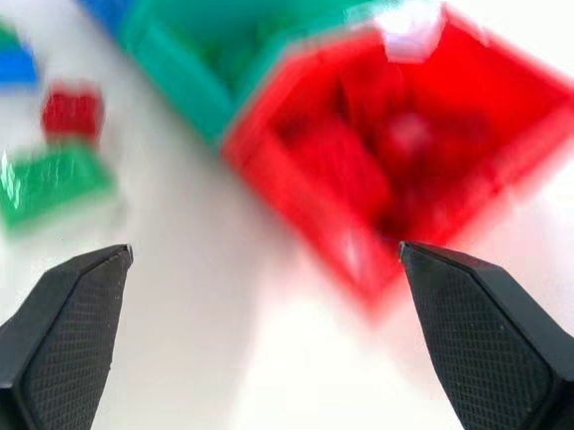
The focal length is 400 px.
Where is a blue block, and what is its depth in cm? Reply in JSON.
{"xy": [5, 69], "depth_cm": 25.8}
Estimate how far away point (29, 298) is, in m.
0.068
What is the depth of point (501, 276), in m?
0.073
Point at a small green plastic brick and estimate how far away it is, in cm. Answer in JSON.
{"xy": [29, 189], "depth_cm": 20.4}
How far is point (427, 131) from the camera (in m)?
0.241
